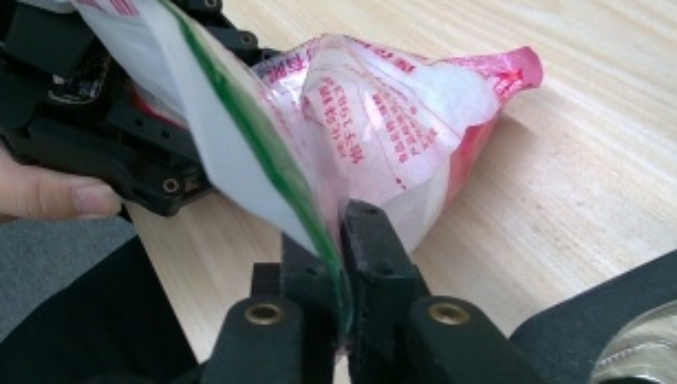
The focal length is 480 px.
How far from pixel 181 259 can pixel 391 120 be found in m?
0.14

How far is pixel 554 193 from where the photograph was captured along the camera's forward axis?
203mm

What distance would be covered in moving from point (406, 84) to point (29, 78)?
127mm

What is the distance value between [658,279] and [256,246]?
16.3cm

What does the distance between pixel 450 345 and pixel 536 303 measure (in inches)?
5.29

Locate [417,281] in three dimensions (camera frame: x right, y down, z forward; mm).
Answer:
(13, 14, 78)

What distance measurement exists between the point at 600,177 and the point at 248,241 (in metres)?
0.15

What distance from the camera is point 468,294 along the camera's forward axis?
0.628 ft

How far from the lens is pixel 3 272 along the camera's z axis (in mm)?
1020

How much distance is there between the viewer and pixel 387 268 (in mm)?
79

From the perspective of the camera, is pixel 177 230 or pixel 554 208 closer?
pixel 554 208

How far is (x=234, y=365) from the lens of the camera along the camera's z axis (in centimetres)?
5.9

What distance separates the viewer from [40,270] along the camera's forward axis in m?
1.00

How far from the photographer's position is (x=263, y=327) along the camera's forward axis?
6.7cm

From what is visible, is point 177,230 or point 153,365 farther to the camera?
point 153,365

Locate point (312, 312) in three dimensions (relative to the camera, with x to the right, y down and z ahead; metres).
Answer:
(-0.004, 0.020, 0.078)

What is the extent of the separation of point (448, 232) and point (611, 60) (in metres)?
0.11

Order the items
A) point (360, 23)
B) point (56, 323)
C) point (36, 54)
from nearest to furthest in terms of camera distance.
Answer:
point (36, 54)
point (360, 23)
point (56, 323)

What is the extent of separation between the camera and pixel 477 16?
261mm

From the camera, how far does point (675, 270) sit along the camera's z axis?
0.334ft

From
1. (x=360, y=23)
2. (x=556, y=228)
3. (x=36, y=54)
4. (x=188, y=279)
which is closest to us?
(x=36, y=54)

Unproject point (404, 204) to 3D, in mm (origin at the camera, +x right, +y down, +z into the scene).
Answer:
(19, 4, 147)

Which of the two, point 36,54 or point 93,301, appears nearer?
point 36,54
